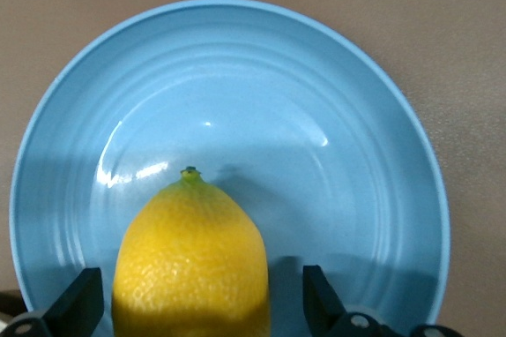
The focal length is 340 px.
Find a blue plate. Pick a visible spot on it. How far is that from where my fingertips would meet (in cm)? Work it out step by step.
Where the fingertips would meet: pixel (203, 271), depth ≈ 16.4 cm
Blue plate: pixel (339, 154), depth ≈ 15.4 cm
Forward = object depth − fingertip depth = 15.4 − 16.4 = -1.0 cm
Right of the fingertips ≈ 6.2 cm
Down from the fingertips ≈ -5.6 cm
Total distance = √(forward² + right² + down²) = √((-1.0)² + 6.2² + (-5.6)²) = 8.4 cm
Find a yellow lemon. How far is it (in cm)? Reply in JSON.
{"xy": [192, 269], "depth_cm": 11.1}
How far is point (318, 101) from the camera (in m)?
0.156
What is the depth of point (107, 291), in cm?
17.6
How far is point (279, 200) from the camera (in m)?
0.161
